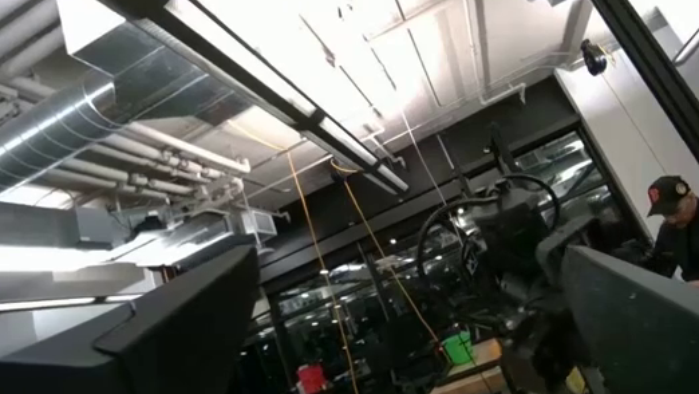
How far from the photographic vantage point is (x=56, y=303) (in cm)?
412.7

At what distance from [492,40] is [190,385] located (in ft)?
14.90

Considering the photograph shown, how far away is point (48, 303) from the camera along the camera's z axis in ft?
13.32

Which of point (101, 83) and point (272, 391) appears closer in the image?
point (101, 83)

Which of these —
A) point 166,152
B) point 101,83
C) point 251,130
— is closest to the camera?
point 101,83

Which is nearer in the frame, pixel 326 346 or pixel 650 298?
pixel 650 298

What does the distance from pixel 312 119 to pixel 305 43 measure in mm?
1033

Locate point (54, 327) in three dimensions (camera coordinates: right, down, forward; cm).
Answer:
(-276.5, 122.6, 422.2)

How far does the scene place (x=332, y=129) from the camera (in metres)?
2.79

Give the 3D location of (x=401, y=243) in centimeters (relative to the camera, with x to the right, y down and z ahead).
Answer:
(62.7, 55.3, 519.5)

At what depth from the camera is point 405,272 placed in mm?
5079

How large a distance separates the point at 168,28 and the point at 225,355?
1.65 metres

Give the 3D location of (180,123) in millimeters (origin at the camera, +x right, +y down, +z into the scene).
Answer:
(-1346, -584, 3539)

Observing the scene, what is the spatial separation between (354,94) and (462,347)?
2.58 metres

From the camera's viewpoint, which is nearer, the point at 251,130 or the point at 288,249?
the point at 251,130

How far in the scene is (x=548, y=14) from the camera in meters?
4.00

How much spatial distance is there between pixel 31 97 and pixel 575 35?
15.524 feet

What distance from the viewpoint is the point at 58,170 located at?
3.35 m

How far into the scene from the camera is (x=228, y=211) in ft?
16.96

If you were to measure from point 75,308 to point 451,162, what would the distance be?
171.29 inches

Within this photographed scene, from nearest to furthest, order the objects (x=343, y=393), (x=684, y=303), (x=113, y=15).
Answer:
(x=684, y=303) < (x=113, y=15) < (x=343, y=393)

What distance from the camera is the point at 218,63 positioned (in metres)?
1.79

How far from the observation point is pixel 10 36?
7.195 ft
